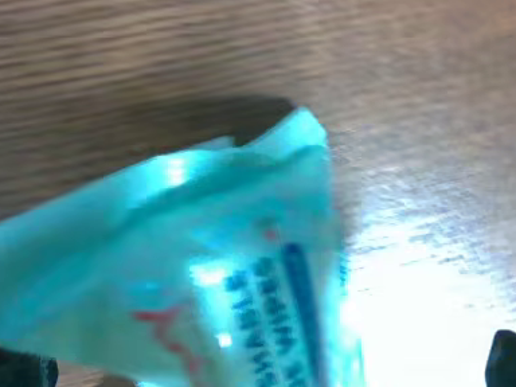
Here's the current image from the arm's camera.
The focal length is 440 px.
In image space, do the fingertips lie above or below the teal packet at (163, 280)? below
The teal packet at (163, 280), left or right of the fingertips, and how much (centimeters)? 1.7 centimeters left
